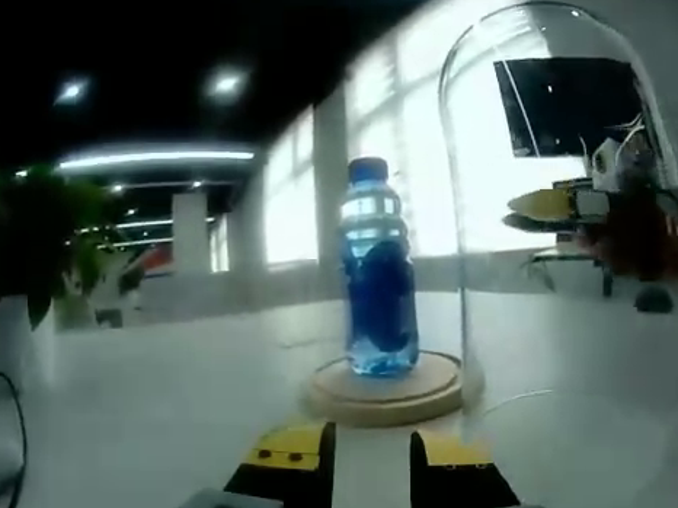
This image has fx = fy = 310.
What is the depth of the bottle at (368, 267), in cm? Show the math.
True size ≈ 6.2 cm
Edge pixels: (343, 269), (411, 265)
Size in the image = √((411 - 343)² + (269 - 265)²) = 68 px
Distance = focal length · true size / size in the image = 310 · 6.2 / 68 = 28.3 cm
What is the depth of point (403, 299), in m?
0.279
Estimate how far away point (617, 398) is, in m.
0.190
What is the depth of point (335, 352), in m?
0.448
